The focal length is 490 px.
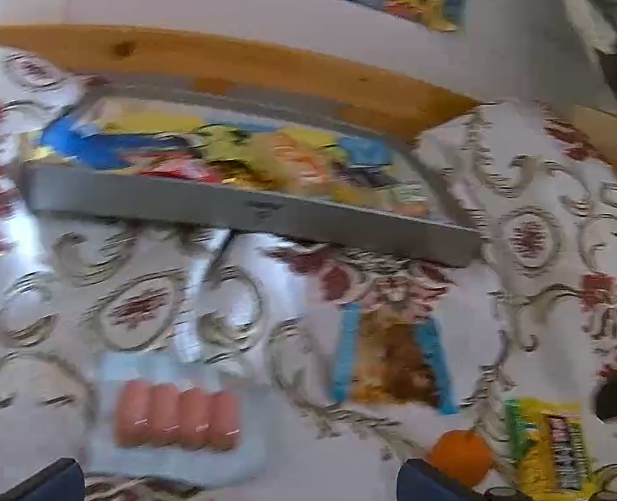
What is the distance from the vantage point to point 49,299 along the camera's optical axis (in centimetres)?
28.7

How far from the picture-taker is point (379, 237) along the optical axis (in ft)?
1.238

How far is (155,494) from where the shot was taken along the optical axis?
8.04 inches

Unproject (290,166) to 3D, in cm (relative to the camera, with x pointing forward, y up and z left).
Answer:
(41.3, 7.1, 1.4)

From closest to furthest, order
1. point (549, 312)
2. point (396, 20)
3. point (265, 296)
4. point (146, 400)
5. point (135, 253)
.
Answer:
point (146, 400)
point (265, 296)
point (135, 253)
point (549, 312)
point (396, 20)

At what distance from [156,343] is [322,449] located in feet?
0.361

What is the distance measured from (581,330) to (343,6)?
0.501 m

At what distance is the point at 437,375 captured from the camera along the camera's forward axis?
0.316m

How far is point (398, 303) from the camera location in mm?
346

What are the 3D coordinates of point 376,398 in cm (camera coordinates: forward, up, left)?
(29.9, -9.2, -4.4)

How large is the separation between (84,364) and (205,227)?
149mm

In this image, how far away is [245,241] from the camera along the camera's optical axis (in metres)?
0.352

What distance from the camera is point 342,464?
25.1cm

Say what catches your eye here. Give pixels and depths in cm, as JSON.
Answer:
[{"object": "yellow candy packet", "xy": [551, 457], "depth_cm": 25.8}, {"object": "blue-edged snack bag", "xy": [392, 358], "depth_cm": 31.3}, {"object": "sausage pack", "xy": [178, 424], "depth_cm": 22.6}, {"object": "grey tray", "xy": [251, 212], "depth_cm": 35.2}]

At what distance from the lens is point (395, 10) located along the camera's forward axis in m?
0.634

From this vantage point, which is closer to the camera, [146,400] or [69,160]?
[146,400]

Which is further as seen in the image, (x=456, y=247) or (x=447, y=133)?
(x=447, y=133)

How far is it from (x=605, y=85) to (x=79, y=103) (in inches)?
26.07
